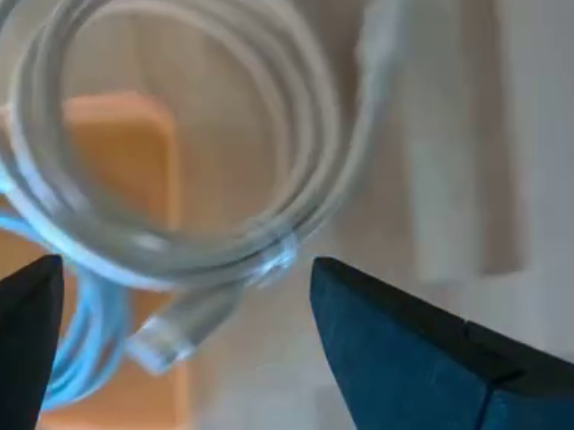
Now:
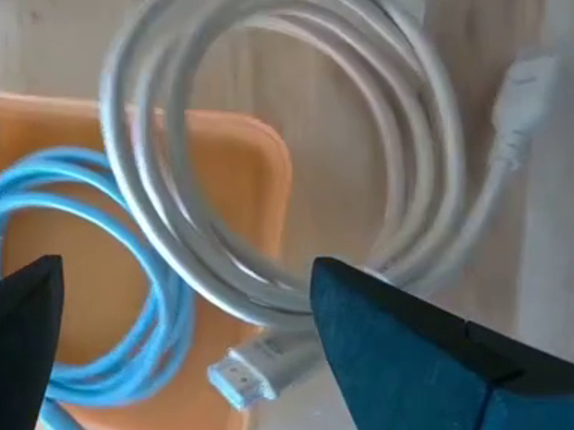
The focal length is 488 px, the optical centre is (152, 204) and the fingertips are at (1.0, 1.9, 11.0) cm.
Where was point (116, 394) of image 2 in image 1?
[67, 392]
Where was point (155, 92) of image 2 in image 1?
[29, 86]
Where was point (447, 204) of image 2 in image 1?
[329, 145]
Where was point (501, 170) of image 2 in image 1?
[371, 103]
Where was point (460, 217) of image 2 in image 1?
[343, 153]
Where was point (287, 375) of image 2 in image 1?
[203, 328]
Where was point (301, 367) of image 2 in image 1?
[217, 318]
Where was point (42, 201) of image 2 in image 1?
out of view
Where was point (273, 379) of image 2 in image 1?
[191, 334]
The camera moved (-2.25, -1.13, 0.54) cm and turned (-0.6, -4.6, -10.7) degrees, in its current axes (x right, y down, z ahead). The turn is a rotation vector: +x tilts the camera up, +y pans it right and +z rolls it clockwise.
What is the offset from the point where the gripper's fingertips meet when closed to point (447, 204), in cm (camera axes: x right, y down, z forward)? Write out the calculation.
In image 1: (329, 145)
Lens distortion: small
With the camera's turn undone = (329, 145) rotated by (0.6, 4.6, 10.7) degrees = (384, 177)
Parallax in x = 384 − 447 = -63 px
Pixels from centre = 384 − 152 = 232 px
Depth = (focal length × move right − pixels from centre × move ahead) / parallax = (488 × (-2.25) − 232 × 0.54) / (-63) = (-1098 − 125.28) / (-63) = -1223.28 / (-63) = 19.4 cm
Right of the camera ≈ 11.9 cm
Down from the camera ≈ 0.0 cm
From the fingertips = (right, down, depth) − fingertips = (11.9, 0.0, 19.4) − (1.0, 1.9, 11.0) = (10.9, -1.9, 8.4) cm
If I closed now, would that point be between the fingertips? no
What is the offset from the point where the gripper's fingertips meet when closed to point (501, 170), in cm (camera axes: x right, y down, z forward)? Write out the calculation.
In image 1: (371, 103)
Lens distortion: small
With the camera's turn undone = (371, 103) rotated by (0.6, 4.6, 10.7) degrees = (437, 141)
Parallax in x = 437 − 501 = -64 px
Pixels from centre = 437 − 152 = 285 px
Depth = (focal length × move right − pixels from centre × move ahead) / parallax = (488 × (-2.25) − 285 × 0.54) / (-64) = (-1098 − 153.9) / (-64) = -1251.9 / (-64) = 19.6 cm
Right of the camera ≈ 14.2 cm
Down from the camera ≈ -1.4 cm
From the fingertips = (right, down, depth) − fingertips = (14.2, -1.4, 19.6) − (1.0, 1.9, 11.0) = (13.2, -3.3, 8.6) cm
If I closed now, would that point be between the fingertips? no
